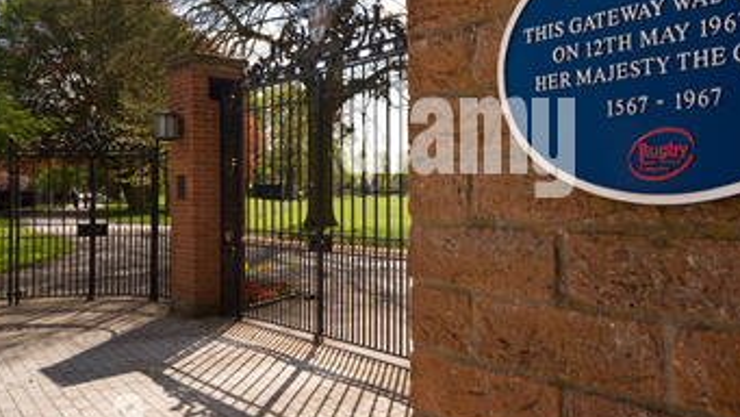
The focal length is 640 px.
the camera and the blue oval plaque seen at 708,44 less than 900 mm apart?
yes

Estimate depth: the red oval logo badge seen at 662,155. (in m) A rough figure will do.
0.53 m

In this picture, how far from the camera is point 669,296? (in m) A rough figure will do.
0.52 m

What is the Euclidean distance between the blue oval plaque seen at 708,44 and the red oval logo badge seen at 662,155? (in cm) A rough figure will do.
10 cm

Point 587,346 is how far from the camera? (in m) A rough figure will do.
0.56 m

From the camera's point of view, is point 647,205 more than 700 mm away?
no

